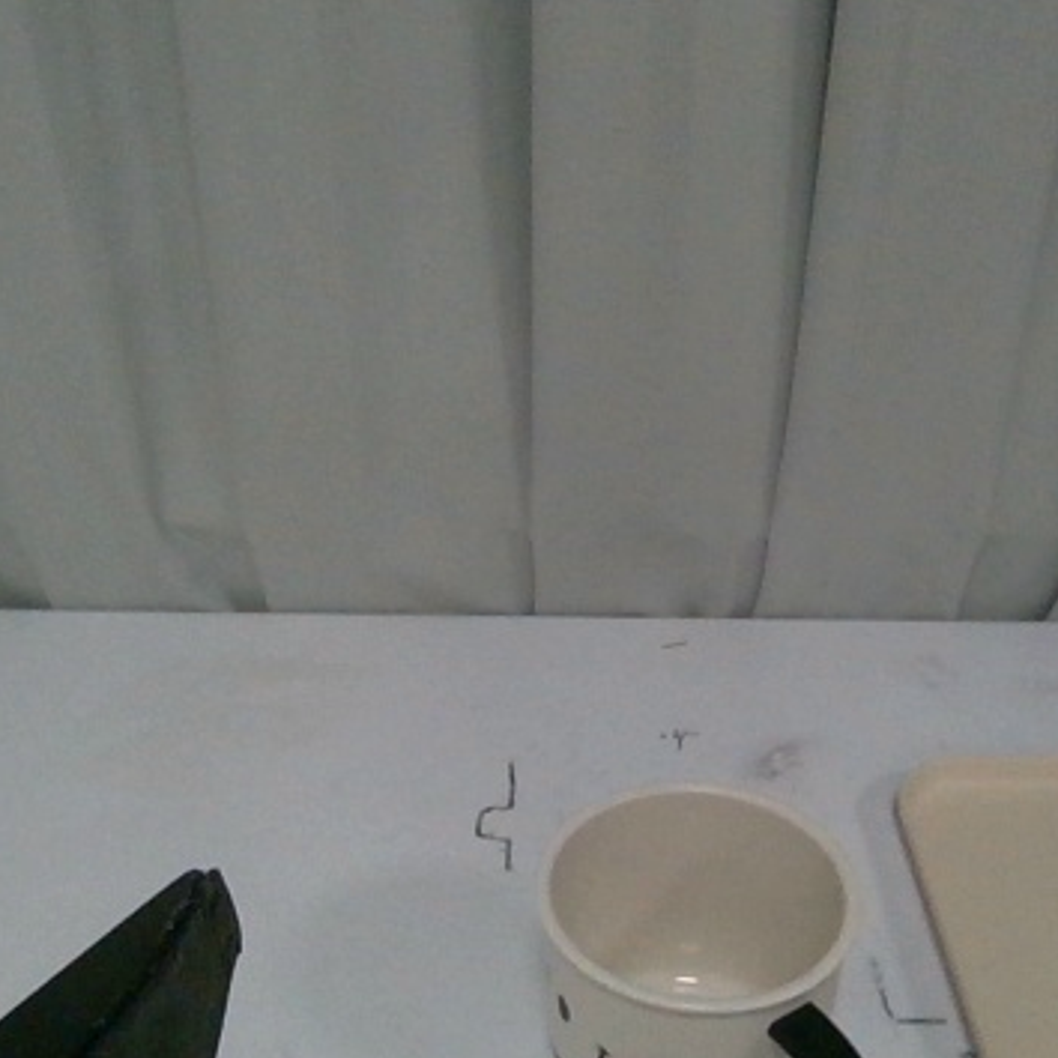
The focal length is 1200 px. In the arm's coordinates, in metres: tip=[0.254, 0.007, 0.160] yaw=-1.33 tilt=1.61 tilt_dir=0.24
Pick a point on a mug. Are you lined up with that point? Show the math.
Mug: pixel (697, 910)
Going straight down, the gripper lands: below the picture
Error right in the picture ≈ 0.038 m
Error up in the picture ≈ 0.242 m
Picture right, in the arm's axes = (cos(yaw), sin(yaw)) = (cos(-1.33), sin(-1.33)) = (0.238, -0.971)
Picture up, in the arm's axes = (-sin(yaw), cos(yaw)) = (0.971, 0.238)
Move = error right × picture right + error up × picture up = 0.038 × (0.238, -0.971) + 0.242 × (0.971, 0.238) = (0.244, 0.021) m
Target = tip + move = (0.254, 0.007) + (0.244, 0.021) = (0.498, 0.028) m
Length of the move = √(0.244² + 0.021²) = 0.245 m
Lined up (within 0.02 m)? 0.245 ≥ 0.02, so no
